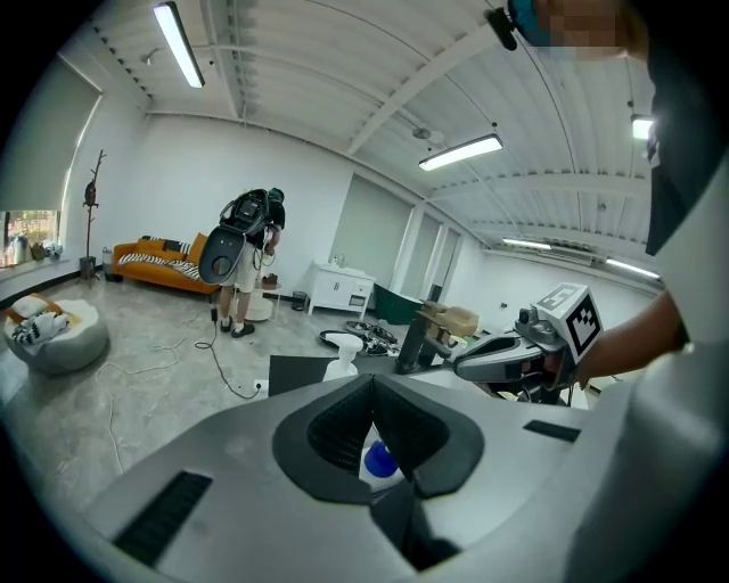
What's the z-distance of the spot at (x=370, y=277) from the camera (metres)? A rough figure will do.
3.02 metres.
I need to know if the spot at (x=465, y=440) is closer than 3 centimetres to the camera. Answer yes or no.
No.
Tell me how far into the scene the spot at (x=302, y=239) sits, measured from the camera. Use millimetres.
2705 millimetres.
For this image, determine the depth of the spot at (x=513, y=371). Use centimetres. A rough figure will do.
15 centimetres.
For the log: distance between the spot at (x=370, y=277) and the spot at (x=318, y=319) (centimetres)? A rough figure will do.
115 centimetres.
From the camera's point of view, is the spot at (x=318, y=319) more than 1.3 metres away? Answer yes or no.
Yes.
